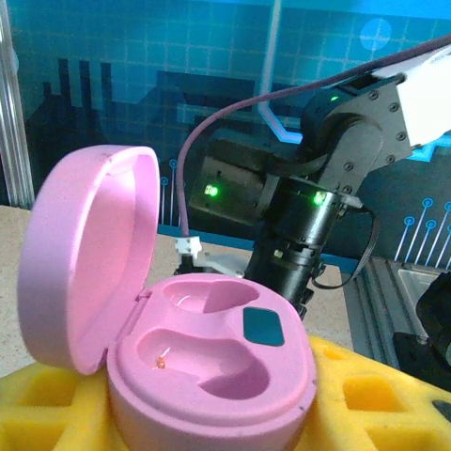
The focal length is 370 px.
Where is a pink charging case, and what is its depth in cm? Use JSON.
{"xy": [205, 352], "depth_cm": 7.2}
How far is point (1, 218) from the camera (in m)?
0.73
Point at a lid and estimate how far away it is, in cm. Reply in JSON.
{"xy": [88, 244], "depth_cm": 7.3}
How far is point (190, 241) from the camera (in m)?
0.36
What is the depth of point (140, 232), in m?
0.10
